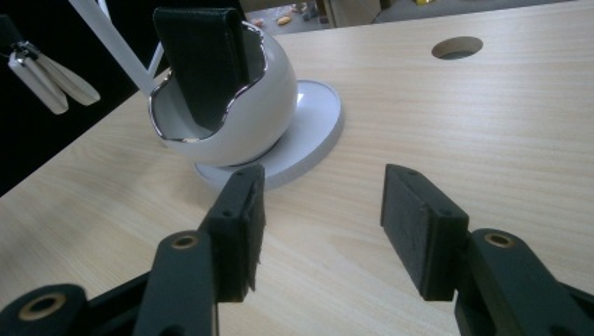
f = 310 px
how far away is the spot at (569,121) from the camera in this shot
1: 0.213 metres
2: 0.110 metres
1
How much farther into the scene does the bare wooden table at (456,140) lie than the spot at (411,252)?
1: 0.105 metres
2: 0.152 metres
2
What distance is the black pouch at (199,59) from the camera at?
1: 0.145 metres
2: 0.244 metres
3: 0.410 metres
2
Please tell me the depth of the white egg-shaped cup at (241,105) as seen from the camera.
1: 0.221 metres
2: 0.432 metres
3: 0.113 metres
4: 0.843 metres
1
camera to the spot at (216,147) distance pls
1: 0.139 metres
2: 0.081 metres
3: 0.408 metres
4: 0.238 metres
4
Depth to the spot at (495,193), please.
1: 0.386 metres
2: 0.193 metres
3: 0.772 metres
2
